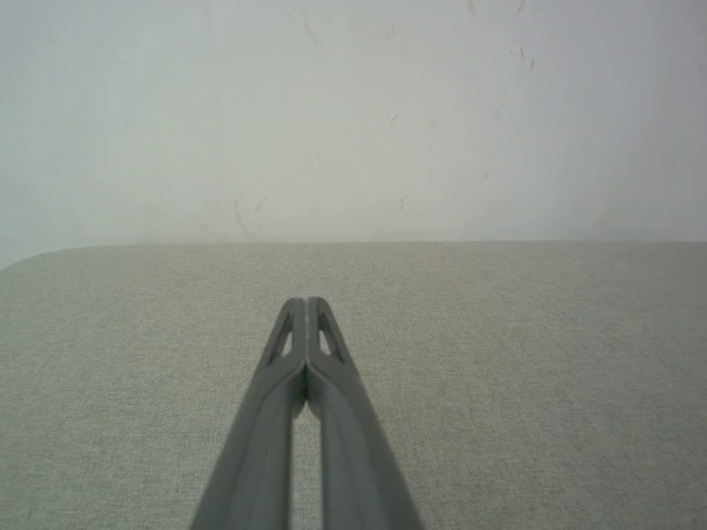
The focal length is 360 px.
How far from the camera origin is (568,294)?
37.9 centimetres

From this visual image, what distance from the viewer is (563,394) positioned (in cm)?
26.4

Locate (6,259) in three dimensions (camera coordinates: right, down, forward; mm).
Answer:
(-659, -13, 606)

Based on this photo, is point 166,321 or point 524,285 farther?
point 524,285

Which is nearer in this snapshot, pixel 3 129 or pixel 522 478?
pixel 522 478

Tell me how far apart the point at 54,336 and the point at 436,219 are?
56.9 cm

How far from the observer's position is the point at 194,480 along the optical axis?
19.2cm

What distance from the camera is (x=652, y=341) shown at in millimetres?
320

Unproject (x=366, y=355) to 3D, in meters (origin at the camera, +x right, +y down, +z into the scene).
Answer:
(0.009, 0.073, 0.290)

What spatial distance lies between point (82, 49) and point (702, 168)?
1.008m

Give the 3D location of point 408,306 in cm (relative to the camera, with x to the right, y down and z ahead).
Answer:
(5.1, 4.0, 35.0)

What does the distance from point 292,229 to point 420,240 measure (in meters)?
0.233

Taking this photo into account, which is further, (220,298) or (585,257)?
(585,257)

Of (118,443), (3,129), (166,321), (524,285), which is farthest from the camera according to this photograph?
(3,129)

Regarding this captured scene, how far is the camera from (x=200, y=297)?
34.8cm

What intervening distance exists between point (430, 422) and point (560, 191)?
0.564m

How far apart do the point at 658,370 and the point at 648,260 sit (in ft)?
0.754

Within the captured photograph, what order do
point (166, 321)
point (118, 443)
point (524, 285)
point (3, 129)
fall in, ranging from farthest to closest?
point (3, 129) → point (524, 285) → point (166, 321) → point (118, 443)

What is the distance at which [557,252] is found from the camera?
1.529 ft

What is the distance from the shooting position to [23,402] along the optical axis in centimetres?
22.6

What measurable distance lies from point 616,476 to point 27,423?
375 millimetres

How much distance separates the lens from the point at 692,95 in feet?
1.938

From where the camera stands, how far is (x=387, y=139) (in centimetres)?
58.1
